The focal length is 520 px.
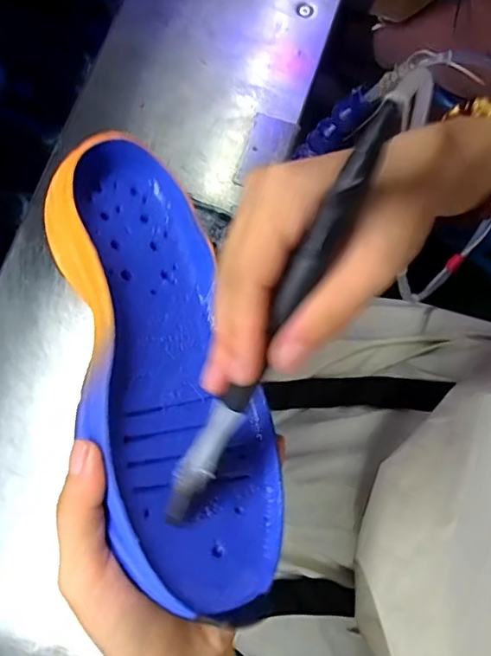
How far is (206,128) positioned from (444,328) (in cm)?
32.4

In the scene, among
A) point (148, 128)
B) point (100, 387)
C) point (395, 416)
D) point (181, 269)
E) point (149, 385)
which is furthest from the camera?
point (148, 128)

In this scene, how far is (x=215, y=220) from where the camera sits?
0.510 metres

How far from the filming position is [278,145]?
55.9 cm

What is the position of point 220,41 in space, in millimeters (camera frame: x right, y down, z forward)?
(-28, -324, 592)

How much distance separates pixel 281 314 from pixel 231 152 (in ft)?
1.345

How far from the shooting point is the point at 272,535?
0.233 meters

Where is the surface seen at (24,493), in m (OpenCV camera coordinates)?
(-0.203, 0.152, 0.481)

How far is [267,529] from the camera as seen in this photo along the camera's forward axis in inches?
9.26

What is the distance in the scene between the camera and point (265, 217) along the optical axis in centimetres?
18.2

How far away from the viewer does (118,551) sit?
201 mm

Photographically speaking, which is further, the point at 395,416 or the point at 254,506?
the point at 395,416

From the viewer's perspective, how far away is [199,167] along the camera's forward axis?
55.2 centimetres

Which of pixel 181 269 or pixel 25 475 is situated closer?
pixel 181 269

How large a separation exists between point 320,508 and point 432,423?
11.2cm

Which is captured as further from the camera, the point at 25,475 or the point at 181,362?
the point at 25,475

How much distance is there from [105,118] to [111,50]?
87 mm

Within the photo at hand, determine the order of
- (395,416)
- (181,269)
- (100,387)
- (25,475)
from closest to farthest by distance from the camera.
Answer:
1. (100,387)
2. (181,269)
3. (395,416)
4. (25,475)

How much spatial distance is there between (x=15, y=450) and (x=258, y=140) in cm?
39.6

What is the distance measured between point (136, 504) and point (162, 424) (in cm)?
4.1

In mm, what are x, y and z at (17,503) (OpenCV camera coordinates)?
(-209, 161, 480)

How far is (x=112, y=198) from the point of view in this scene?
0.295 m

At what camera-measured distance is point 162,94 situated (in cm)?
57.0
